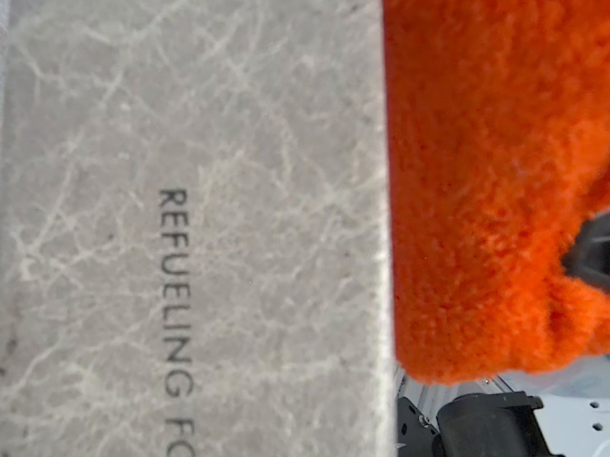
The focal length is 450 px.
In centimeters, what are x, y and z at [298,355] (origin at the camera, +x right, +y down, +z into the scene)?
(-0.1, 1.8, 6.8)

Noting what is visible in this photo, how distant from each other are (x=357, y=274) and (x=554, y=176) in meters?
0.055

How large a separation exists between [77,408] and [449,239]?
88 millimetres

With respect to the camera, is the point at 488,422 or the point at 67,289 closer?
the point at 67,289

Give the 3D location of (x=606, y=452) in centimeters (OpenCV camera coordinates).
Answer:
(21.9, 16.1, 39.8)

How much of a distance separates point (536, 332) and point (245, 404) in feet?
0.287

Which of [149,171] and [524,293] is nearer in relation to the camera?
[149,171]

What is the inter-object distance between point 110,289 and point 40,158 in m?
0.023

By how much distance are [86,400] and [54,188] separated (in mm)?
31

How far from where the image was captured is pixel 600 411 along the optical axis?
0.423 m

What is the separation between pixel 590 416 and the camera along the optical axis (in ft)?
1.366

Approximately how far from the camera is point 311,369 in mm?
68

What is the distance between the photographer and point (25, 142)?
0.064 metres

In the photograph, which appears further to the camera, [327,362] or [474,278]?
[474,278]

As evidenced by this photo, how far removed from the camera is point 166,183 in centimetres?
6.8

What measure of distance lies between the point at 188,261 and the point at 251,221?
1.1 cm

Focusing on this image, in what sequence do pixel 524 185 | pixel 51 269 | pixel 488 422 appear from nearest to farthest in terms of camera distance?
pixel 51 269 < pixel 524 185 < pixel 488 422

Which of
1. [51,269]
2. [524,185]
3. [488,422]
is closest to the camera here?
[51,269]

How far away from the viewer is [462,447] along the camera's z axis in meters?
0.401

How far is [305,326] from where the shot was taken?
69 mm

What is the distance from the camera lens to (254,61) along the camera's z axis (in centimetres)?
7.4

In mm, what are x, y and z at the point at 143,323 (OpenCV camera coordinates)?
(-24, 13, 63)

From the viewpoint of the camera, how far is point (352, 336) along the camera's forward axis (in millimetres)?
70
